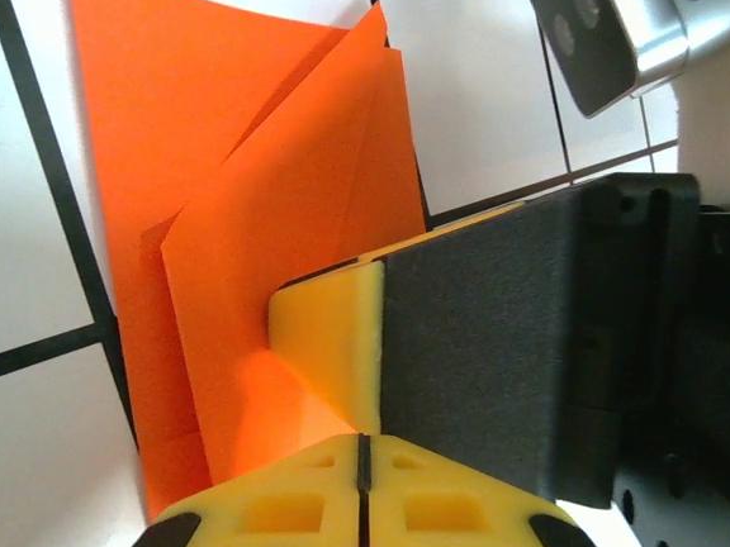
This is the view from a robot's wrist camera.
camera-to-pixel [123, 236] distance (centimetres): 10.2
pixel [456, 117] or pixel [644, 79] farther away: pixel [456, 117]
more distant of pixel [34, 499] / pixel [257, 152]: pixel [257, 152]
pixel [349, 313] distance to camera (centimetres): 9.5
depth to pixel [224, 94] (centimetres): 11.9
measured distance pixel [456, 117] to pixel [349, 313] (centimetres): 10.8
